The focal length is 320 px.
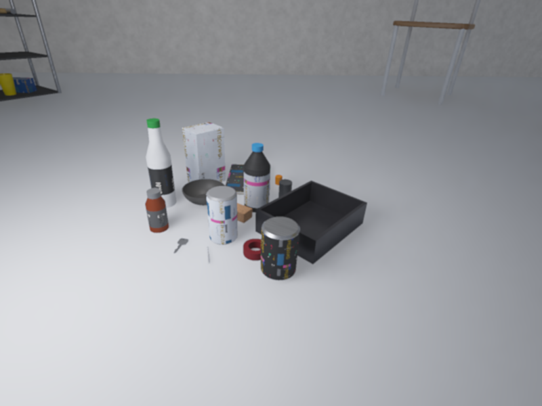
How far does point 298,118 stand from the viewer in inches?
66.13

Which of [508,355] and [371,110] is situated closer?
[508,355]

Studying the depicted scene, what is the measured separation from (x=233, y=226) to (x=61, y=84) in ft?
6.979

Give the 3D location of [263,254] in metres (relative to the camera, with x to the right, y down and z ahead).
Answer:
(-0.015, 0.100, 0.629)

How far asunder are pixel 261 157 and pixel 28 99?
68.19 inches

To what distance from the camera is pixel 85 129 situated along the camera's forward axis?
1.392 metres

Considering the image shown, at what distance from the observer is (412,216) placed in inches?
34.56

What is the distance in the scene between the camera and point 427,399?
45.3cm

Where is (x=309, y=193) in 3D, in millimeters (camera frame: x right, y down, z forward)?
(110, -28, 908)

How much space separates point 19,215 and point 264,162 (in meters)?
0.631

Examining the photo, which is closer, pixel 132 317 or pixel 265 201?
pixel 132 317

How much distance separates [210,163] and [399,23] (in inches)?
70.01

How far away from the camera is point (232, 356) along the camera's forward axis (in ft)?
1.636

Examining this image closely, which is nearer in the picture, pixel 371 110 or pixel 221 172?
pixel 221 172

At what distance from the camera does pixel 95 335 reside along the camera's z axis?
1.710 feet

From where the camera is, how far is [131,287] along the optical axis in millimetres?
613

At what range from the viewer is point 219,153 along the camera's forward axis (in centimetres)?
95.9

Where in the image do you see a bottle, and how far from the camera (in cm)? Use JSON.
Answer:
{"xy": [156, 211], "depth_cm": 73.7}

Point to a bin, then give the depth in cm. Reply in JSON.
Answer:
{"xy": [316, 217], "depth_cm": 84.7}
